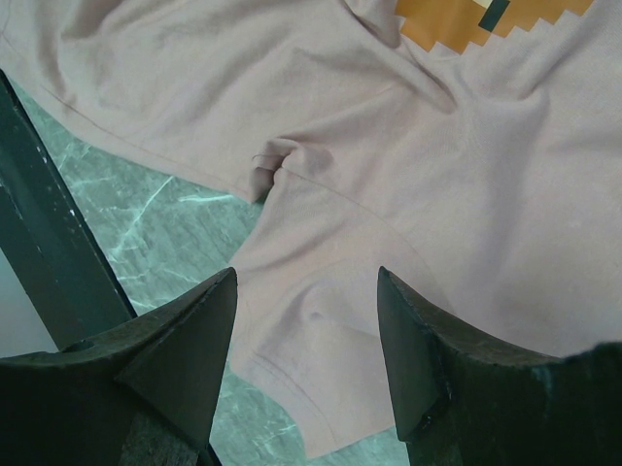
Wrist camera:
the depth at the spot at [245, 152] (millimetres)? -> 252 millimetres.
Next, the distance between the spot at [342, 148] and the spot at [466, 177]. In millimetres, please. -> Somewhere around 78 millimetres.
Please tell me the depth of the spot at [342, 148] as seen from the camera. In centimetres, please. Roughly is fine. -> The spot at [342, 148] sits about 23 centimetres away.
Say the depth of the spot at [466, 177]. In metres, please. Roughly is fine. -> About 0.18 metres.
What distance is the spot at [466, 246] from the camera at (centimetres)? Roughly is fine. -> Roughly 19 centimetres.
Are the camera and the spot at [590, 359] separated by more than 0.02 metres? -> Yes
